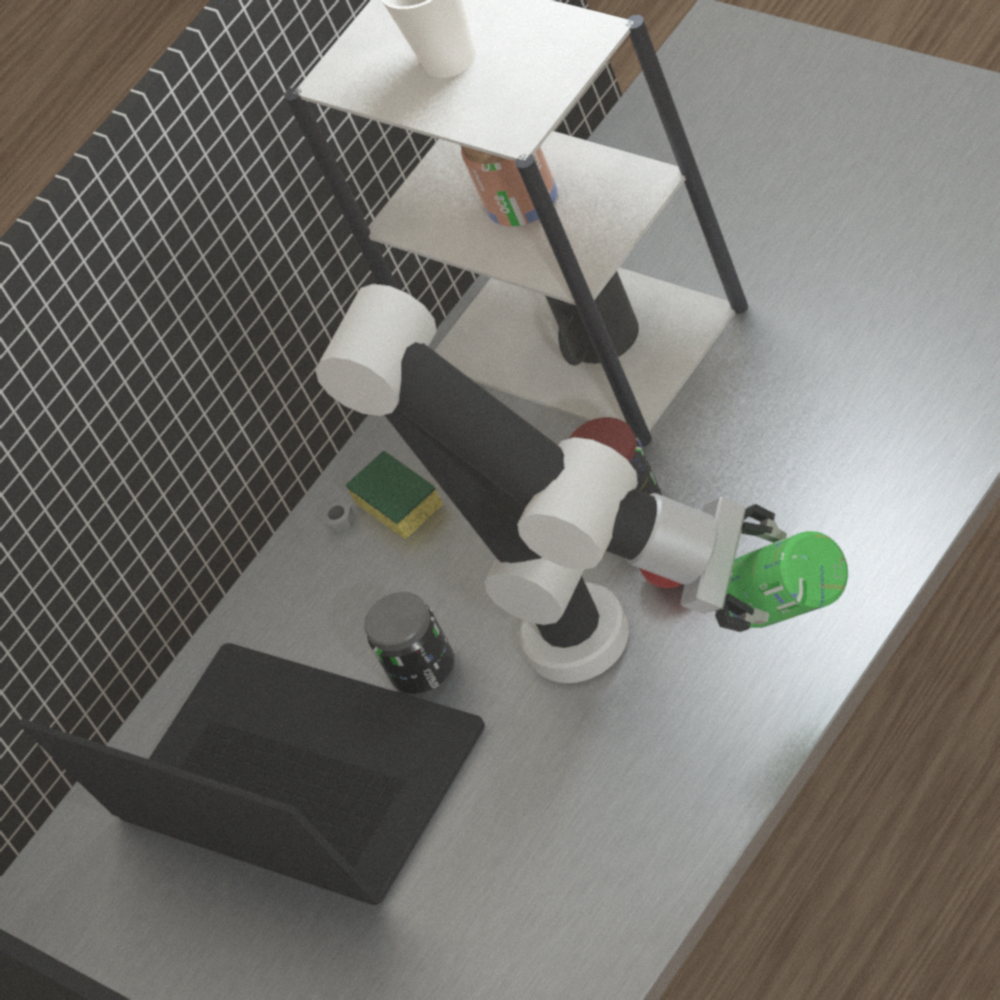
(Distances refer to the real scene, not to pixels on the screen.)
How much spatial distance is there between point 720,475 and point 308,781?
22.47 inches

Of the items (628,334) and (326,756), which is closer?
(326,756)

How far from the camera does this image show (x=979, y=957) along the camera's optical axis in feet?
13.218

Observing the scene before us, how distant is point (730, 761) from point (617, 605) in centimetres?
23.3

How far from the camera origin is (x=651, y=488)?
11.327 feet

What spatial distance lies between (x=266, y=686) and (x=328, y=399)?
622 millimetres

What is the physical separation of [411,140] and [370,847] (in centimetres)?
106.7

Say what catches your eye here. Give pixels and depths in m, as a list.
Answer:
- jar [790,576]: 3.057 m
- laptop [291,754]: 3.412 m

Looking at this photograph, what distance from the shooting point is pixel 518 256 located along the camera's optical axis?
3467mm

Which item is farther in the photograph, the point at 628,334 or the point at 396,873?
the point at 628,334

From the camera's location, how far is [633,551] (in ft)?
10.043

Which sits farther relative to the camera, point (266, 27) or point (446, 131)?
point (266, 27)

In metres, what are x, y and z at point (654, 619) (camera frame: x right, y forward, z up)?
(0.167, 3.392, -0.129)

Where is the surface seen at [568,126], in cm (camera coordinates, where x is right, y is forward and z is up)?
(9.3, 423.8, 50.5)

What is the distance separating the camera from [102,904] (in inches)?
133.05

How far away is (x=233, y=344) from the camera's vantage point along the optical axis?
382.9 centimetres

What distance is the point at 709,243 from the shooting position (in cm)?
354.8

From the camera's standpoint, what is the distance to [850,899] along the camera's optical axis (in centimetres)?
414.1
